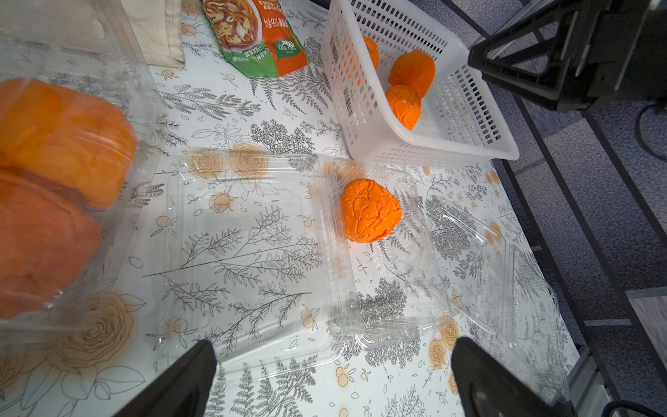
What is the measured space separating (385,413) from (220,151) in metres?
0.291

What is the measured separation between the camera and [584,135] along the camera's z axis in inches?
21.64

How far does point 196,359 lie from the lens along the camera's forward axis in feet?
0.271

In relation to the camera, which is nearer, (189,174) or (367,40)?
(189,174)

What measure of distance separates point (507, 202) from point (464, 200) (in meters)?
0.201

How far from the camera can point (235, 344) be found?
0.632ft

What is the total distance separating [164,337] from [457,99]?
1.883 feet

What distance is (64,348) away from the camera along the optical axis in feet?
0.475

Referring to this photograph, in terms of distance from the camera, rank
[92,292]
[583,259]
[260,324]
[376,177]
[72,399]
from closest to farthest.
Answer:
[72,399] → [92,292] → [260,324] → [376,177] → [583,259]

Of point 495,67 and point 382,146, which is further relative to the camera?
point 382,146

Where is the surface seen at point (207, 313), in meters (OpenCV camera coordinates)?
(-0.099, 0.077, 0.190)

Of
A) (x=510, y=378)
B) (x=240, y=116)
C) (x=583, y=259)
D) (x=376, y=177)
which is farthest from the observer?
(x=583, y=259)

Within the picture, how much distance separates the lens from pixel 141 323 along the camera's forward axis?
0.549 feet

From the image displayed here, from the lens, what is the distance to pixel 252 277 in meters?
0.218

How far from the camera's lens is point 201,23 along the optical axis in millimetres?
290

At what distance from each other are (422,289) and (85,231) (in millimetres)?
336

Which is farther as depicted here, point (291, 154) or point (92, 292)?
point (291, 154)

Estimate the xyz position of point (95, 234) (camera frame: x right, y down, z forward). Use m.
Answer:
(-0.143, 0.015, 0.145)

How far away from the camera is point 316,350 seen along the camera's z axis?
0.226m

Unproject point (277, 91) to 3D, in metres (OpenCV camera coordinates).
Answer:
(-0.073, -0.142, 0.318)

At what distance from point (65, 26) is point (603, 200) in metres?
0.864

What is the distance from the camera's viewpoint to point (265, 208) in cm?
25.0

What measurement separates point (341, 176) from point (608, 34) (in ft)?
0.799
